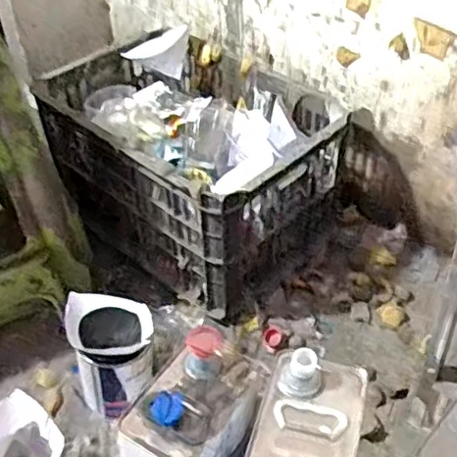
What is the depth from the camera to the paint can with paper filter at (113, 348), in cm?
92.5
